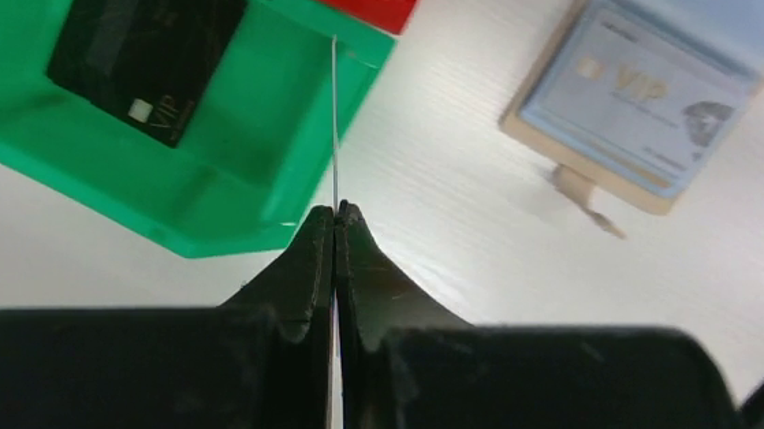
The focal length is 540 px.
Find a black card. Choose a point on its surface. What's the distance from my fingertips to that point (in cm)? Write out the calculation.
Where the fingertips would meet: at (337, 218), depth ≈ 14.9 cm
Black card: at (149, 29), depth ≈ 27.3 cm
Forward = object depth - fingertip depth = 27.3 - 14.9 = 12.4 cm
Right of the fingertips ≈ -9.5 cm
Down from the fingertips ≈ -8.1 cm
Distance = √(forward² + right² + down²) = √(12.4² + (-9.5)² + (-8.1)²) = 17.6 cm
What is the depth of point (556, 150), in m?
0.282
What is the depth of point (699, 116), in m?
0.265
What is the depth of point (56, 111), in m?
0.263
